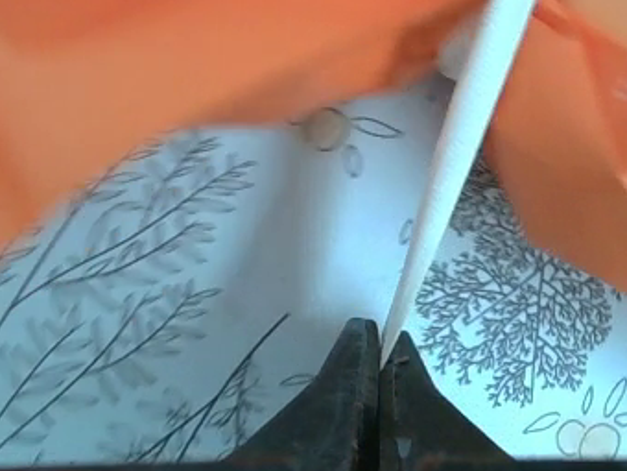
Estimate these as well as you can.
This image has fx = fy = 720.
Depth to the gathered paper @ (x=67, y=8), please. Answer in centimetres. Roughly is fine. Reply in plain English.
As far as I can tell, the gathered paper @ (x=67, y=8) is 13 centimeters from the camera.
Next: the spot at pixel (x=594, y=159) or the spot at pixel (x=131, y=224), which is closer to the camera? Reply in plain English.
Of the spot at pixel (x=594, y=159) and the spot at pixel (x=131, y=224), the one in front from the camera's view is the spot at pixel (x=594, y=159).
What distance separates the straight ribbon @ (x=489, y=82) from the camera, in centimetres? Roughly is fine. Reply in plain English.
The photo places the straight ribbon @ (x=489, y=82) at a depth of 12 centimeters.
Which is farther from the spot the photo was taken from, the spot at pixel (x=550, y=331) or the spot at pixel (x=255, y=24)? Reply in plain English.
Of the spot at pixel (x=550, y=331) and the spot at pixel (x=255, y=24), the one with the larger depth is the spot at pixel (x=550, y=331).
